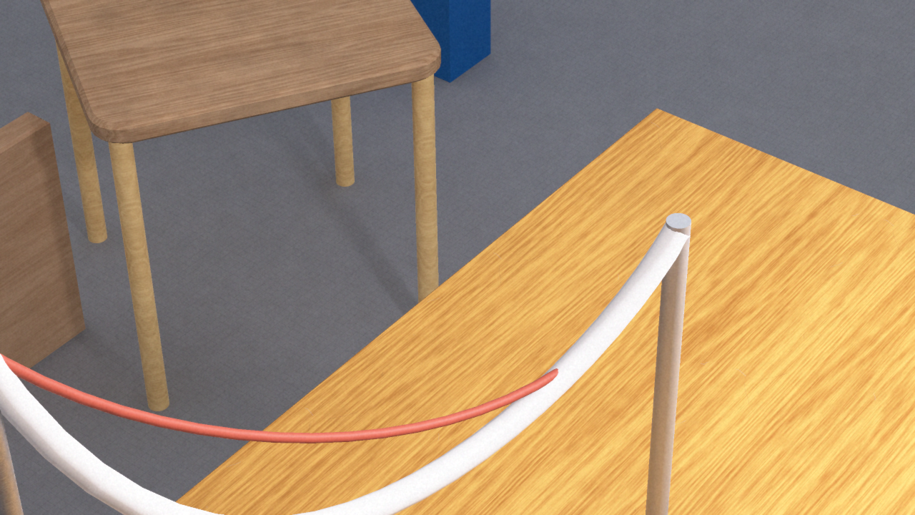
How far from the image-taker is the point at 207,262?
2.83m

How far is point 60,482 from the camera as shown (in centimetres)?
248.4

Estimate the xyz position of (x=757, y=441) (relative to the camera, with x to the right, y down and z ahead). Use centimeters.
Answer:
(19.5, 12.0, 127.9)

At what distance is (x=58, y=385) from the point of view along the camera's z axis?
0.78 metres

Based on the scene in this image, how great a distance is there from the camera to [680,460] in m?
1.27

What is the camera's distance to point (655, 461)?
107.5 centimetres

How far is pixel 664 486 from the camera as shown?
3.563 ft

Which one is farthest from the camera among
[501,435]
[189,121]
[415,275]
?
[415,275]

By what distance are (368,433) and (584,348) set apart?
0.422 feet

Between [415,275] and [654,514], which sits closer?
[654,514]

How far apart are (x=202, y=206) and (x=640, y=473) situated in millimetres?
1755

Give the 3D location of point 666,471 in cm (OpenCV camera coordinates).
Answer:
(11.5, 11.7, 107.9)

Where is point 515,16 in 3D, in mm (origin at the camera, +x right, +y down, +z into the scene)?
(98, -409, 3330)

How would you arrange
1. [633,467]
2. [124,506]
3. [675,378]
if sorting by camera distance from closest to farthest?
[124,506]
[675,378]
[633,467]

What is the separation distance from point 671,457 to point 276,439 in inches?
11.09

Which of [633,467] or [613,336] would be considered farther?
[633,467]

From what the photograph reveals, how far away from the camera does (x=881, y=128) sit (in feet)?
10.05

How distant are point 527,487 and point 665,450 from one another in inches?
7.80

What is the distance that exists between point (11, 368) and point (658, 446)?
1.375ft

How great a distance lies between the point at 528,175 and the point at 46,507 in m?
0.92

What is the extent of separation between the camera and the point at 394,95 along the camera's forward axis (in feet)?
10.33

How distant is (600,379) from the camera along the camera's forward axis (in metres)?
1.33

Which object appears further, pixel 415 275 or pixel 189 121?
pixel 415 275
